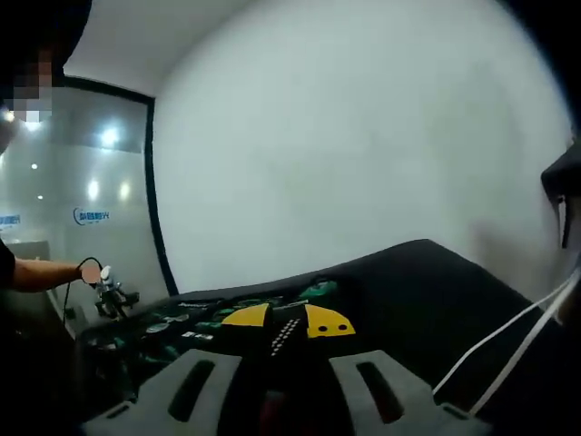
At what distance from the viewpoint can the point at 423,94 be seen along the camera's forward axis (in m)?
0.418

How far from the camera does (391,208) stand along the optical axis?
509 mm

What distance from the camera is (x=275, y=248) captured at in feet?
2.211

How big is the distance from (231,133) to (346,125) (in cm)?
46.9

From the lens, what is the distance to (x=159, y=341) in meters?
0.196

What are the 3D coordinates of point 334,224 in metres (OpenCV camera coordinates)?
(0.141, 0.024, 0.585)

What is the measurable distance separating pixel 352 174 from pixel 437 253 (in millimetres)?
344

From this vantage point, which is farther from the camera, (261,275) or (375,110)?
(261,275)

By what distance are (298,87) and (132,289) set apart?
127.4 cm

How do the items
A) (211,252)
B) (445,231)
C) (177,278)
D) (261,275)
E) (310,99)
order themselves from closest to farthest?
(445,231)
(310,99)
(261,275)
(211,252)
(177,278)

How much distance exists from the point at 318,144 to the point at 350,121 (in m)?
0.136

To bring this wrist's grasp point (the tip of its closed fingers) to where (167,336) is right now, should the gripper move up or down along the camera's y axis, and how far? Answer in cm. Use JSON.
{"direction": "down", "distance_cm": 13.6}

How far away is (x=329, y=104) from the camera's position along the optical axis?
1.842ft

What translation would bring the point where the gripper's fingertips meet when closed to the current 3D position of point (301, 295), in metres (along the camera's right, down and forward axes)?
(0.009, 0.071, 0.162)

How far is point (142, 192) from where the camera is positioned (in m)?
0.977

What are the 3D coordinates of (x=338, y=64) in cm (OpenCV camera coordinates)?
(18.3, -56.6, 53.1)

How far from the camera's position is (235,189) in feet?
2.410

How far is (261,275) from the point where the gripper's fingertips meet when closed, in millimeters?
612

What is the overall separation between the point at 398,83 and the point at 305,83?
0.343 m

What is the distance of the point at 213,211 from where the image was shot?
2.595 feet

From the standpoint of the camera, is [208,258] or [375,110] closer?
[375,110]

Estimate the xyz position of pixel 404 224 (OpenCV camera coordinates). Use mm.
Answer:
(341, 23, 494)

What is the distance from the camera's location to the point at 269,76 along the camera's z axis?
652 millimetres

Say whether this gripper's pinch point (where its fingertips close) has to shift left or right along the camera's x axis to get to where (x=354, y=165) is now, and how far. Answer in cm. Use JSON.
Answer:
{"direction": "right", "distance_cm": 18.8}

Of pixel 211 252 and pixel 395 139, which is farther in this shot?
pixel 211 252

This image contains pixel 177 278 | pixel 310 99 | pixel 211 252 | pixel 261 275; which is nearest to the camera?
pixel 310 99

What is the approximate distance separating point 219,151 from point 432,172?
815mm
